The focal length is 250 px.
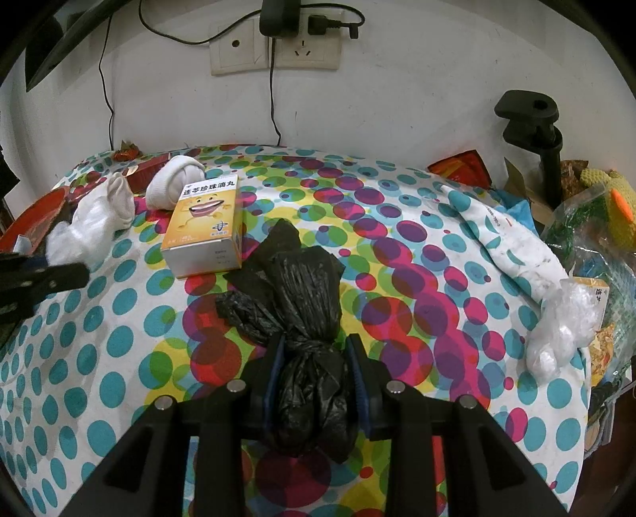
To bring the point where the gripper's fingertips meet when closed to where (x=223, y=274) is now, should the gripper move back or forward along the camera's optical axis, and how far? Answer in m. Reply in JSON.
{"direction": "forward", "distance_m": 0.034}

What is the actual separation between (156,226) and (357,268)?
0.191 meters

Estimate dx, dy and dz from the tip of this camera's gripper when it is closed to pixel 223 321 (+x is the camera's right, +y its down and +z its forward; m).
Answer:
(-0.055, -0.008, 0.011)

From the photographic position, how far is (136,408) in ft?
0.321

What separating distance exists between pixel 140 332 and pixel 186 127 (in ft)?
1.103

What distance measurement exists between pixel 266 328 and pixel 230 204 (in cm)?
9.5

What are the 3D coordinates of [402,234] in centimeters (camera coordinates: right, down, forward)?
(7.6, -3.4, 19.6)

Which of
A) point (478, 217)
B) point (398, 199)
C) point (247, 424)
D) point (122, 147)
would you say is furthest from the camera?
point (122, 147)

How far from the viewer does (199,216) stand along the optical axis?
0.513ft

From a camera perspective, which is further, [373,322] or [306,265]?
[373,322]

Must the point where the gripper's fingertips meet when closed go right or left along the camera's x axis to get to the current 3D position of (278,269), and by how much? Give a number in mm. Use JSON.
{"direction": "left", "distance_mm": 18}

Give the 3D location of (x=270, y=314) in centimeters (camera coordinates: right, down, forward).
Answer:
(-2.3, 2.1, 12.9)

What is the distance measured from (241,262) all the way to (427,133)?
0.272m

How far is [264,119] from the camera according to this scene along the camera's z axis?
0.925 ft

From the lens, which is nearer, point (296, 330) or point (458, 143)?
point (296, 330)

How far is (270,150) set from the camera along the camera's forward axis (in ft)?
0.976

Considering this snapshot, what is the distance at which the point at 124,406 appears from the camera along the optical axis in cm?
9.7

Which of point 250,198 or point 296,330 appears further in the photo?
point 250,198

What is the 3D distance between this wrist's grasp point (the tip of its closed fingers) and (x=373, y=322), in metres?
0.038

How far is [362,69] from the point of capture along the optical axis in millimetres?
207

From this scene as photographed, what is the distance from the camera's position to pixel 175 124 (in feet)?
0.976

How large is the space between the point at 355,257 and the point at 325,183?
10.7cm

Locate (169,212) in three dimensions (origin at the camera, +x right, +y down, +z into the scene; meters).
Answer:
(-0.146, -0.063, 0.212)

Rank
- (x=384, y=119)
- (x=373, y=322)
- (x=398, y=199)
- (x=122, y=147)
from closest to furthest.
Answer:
(x=373, y=322) < (x=398, y=199) < (x=384, y=119) < (x=122, y=147)

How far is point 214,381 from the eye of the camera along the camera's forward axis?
0.116 metres

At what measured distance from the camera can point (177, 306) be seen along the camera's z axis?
145mm

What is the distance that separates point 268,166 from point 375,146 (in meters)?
0.141
